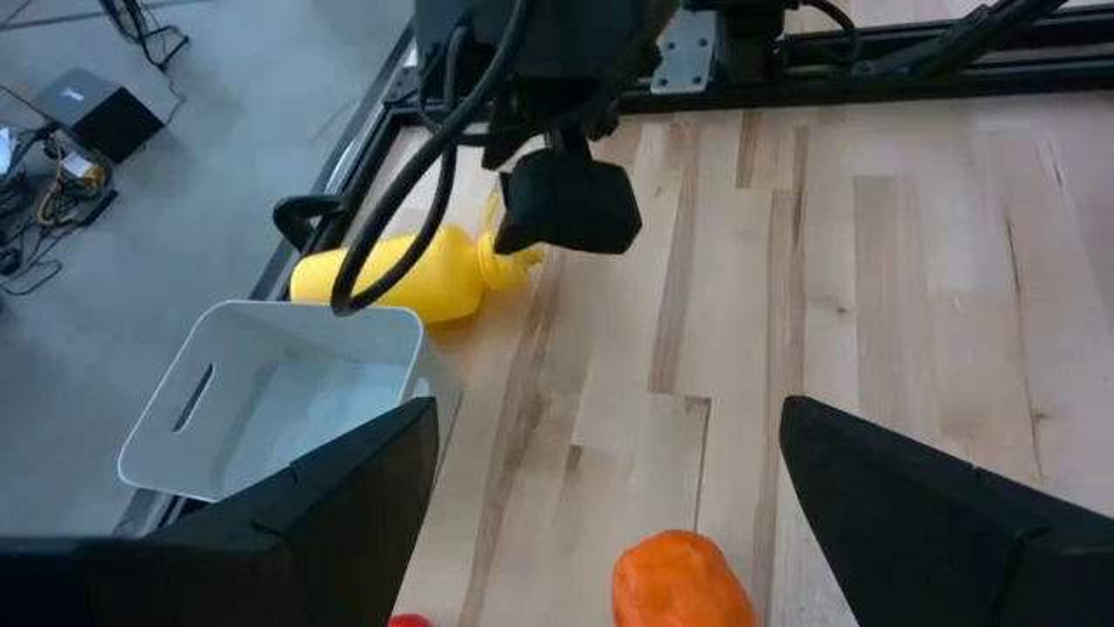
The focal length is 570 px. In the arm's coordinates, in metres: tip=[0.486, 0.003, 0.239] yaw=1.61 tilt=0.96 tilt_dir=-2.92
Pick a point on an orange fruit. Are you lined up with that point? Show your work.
Orange fruit: pixel (684, 577)
Spot straight below the gripper: (686, 577)
Gap right in the picture ≈ -0.001 m
Gap up in the picture ≈ 0.000 m
Picture right, in the arm's axes = (cos(yaw), sin(yaw)) = (cos(1.61), sin(1.61)) = (-0.039, 0.999)
Picture up, in the arm's axes = (-sin(yaw), cos(yaw)) = (-0.999, -0.039)
Move = gap right × picture right + gap up × picture up = -0.001 × (-0.039, 0.999) + 0.000 × (-0.999, -0.039) = (0.000, -0.001) m
Target = tip + move = (0.486, 0.003) + (0.000, -0.001) = (0.486, 0.002) m
Length of the move = √(0.000² + (-0.001)²) = 0.001 m
Lined up (within 0.02 m)? 0.001 < 0.02, so yes
